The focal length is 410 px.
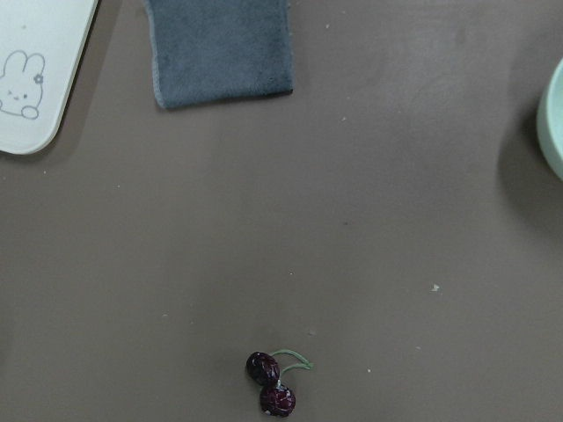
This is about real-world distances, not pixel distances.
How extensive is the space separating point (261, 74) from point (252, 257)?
15.6 centimetres

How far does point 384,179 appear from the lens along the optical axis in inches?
13.21

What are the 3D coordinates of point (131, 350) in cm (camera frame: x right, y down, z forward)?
(-12.9, 12.0, 34.8)

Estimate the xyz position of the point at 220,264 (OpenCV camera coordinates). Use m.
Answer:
(-0.053, 0.046, 0.346)

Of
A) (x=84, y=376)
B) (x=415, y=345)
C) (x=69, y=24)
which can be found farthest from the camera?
(x=69, y=24)

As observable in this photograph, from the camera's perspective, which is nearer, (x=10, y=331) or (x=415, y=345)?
(x=415, y=345)

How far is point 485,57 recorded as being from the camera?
1.098 ft

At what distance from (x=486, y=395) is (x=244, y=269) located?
211 mm

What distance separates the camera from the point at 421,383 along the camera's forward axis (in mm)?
316

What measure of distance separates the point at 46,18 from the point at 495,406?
51.9cm

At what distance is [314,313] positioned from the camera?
13.07 inches

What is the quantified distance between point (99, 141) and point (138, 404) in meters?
0.23

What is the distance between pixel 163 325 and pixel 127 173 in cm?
13.8

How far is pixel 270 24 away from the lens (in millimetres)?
350

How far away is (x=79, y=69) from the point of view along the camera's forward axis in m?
0.38

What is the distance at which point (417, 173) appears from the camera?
33.3 cm

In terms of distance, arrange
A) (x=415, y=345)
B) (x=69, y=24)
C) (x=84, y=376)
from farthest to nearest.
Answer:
1. (x=69, y=24)
2. (x=84, y=376)
3. (x=415, y=345)

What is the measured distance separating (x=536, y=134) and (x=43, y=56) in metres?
0.44

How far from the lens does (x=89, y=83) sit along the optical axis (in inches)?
14.87

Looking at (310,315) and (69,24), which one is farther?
(69,24)

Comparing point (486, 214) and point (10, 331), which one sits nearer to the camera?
point (486, 214)

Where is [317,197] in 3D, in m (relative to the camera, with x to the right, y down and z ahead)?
(0.029, -0.010, 0.341)

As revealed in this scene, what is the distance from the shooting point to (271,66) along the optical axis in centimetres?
34.7
